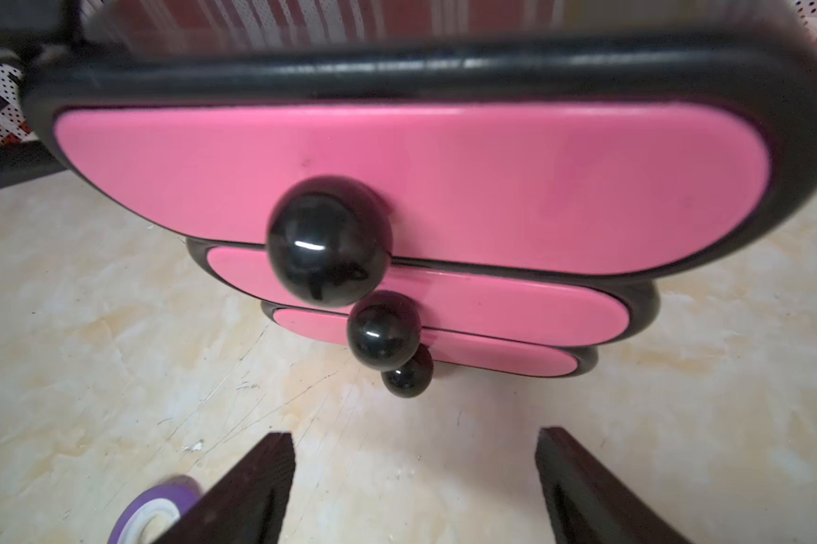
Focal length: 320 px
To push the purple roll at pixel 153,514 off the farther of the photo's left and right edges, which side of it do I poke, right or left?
left

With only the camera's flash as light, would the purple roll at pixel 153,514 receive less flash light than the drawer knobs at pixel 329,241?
yes

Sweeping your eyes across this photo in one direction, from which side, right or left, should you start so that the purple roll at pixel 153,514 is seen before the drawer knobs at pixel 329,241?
left

